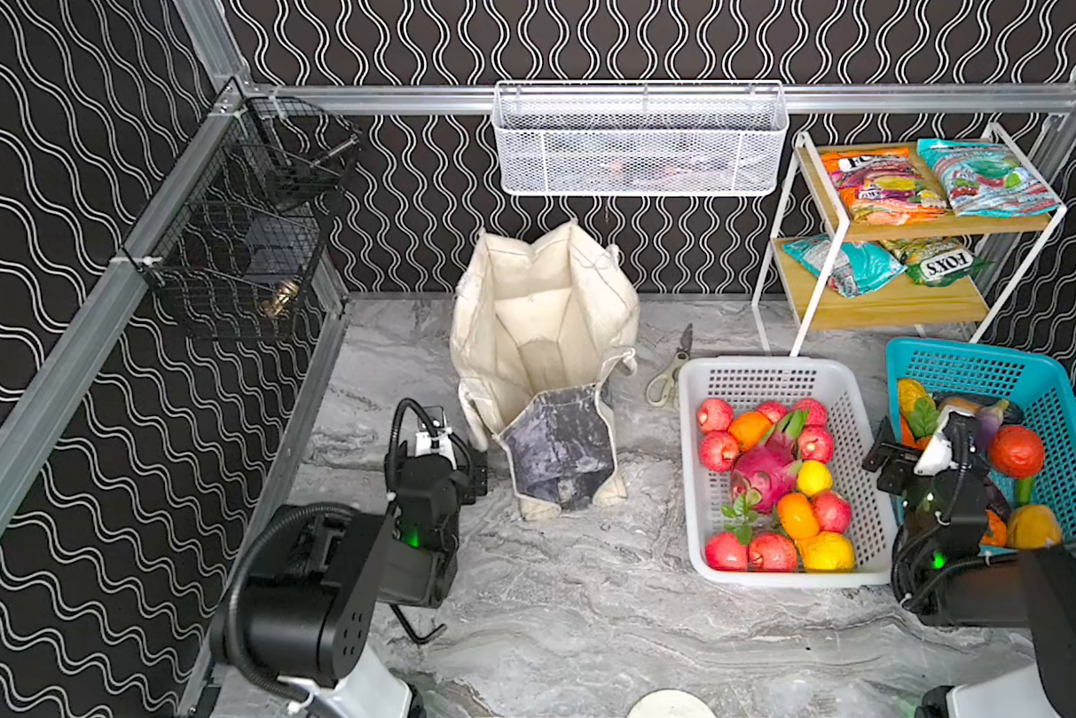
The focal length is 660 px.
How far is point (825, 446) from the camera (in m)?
0.961
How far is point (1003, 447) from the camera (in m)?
0.954
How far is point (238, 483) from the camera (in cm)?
96.9
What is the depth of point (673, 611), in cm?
87.4
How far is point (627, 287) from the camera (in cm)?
93.0
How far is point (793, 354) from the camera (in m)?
1.016
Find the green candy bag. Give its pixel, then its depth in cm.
(933, 263), 101.9 cm
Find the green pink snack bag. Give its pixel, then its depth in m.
(980, 179), 0.862 m
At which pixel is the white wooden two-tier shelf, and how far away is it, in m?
(915, 230), 0.838 m
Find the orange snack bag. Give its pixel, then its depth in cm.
(878, 187), 84.1 cm
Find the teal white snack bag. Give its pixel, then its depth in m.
(860, 266), 1.010 m
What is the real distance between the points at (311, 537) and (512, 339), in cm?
59.8
